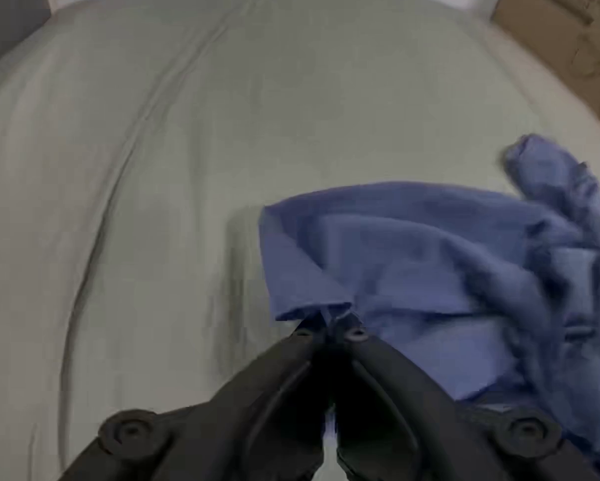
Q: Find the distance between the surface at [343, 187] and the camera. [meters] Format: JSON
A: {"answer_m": 0.179}
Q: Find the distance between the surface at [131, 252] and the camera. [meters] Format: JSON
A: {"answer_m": 0.149}
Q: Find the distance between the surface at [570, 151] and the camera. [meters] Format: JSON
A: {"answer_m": 0.269}
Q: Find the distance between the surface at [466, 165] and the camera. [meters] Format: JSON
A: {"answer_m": 0.213}
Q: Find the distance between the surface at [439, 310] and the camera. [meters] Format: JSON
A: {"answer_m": 0.147}
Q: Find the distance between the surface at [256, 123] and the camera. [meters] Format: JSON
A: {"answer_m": 0.208}
